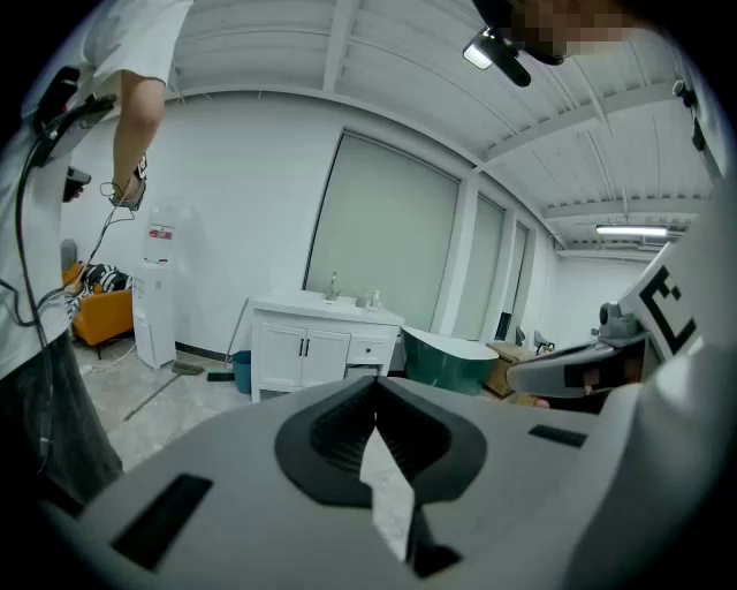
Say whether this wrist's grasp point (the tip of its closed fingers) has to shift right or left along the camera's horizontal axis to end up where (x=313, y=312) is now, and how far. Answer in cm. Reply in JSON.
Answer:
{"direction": "left", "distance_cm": 35.6}

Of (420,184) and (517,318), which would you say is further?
(517,318)

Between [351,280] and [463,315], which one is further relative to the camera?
[463,315]

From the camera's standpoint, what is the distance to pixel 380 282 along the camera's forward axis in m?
1.80

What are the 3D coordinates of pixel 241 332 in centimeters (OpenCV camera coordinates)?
(-116.2, 35.4, 133.1)

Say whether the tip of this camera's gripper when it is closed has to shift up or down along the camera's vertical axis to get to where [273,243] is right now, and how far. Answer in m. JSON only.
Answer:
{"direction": "up", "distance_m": 0.476}

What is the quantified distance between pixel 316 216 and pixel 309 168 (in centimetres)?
45.9

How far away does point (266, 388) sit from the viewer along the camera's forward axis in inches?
40.08

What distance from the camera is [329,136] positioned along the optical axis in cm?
133.8

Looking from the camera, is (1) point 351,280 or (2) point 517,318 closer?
(1) point 351,280

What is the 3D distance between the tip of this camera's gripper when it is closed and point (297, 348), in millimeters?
1103

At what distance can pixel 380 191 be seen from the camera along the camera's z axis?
66.02 inches

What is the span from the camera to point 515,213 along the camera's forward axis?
2092 millimetres

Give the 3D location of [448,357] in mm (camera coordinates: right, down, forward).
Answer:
(580, 484, 1192)

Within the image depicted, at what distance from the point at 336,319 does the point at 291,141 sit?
169.0 centimetres

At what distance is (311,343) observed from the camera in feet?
3.53

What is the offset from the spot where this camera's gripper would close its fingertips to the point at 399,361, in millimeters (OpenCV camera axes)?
(298, 688, 1692)

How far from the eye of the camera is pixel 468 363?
4.026 ft

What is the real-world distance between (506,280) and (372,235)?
205.5cm

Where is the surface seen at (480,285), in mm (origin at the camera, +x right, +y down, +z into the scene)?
(1575, -114, 2250)

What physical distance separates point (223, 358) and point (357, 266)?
1598 mm

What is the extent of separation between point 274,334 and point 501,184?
323.6 centimetres

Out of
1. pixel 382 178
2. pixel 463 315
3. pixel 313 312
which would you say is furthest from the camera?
pixel 463 315

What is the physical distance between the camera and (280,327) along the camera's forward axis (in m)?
1.00

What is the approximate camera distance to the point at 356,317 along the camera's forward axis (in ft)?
3.70

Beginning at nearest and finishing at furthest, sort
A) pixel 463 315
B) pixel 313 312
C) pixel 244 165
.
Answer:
pixel 313 312 → pixel 244 165 → pixel 463 315

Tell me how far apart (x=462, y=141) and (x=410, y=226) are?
124.9 cm
